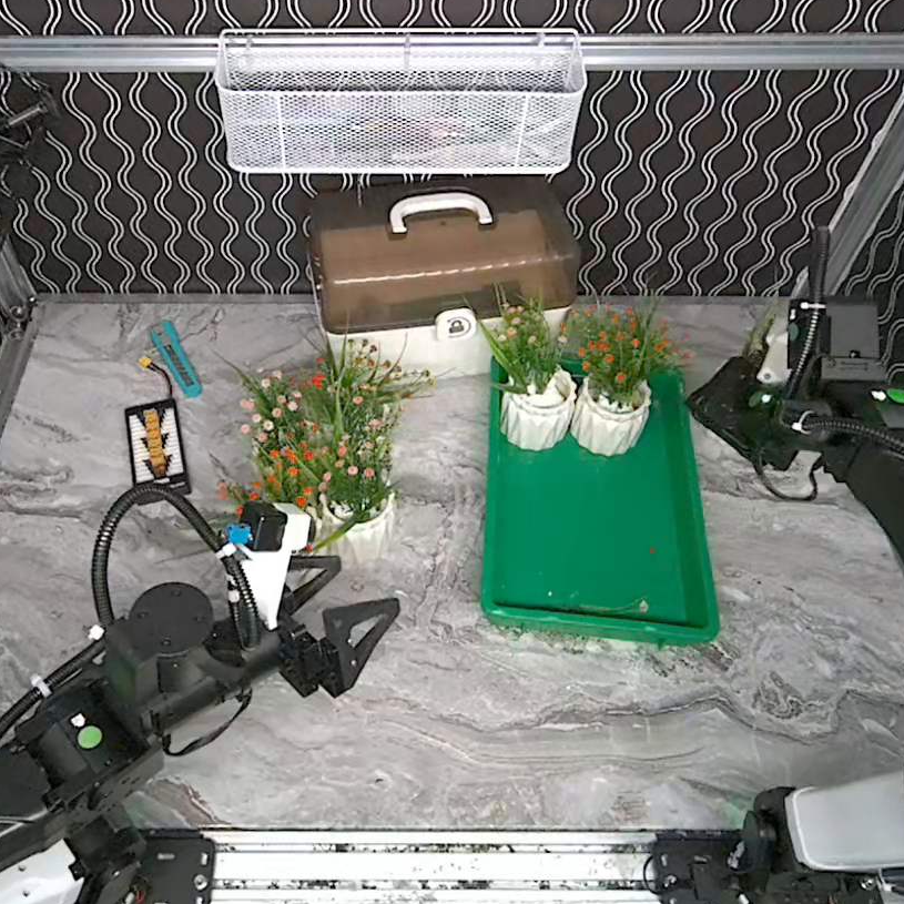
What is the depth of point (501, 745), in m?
0.840
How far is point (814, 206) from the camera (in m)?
1.140
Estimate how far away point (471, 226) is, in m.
1.019
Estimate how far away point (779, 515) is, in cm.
101.6
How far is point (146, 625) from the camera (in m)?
0.558
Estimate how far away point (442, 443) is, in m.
1.067
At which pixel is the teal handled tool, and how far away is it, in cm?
(189, 375), 112.9 cm
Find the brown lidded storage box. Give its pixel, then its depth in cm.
(417, 267), 96.8 cm
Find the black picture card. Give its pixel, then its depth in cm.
(161, 468), 102.3 cm
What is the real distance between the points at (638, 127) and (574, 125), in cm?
17.6
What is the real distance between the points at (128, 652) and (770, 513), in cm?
79.7
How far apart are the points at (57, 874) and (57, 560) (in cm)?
40.4
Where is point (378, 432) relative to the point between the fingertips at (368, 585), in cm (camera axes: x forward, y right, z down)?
18.3, 1.0, -12.3
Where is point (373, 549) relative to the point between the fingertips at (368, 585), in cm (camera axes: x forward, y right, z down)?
22.6, 0.4, 1.3
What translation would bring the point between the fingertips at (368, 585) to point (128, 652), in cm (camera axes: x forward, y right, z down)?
-17.7, -15.7, 0.2
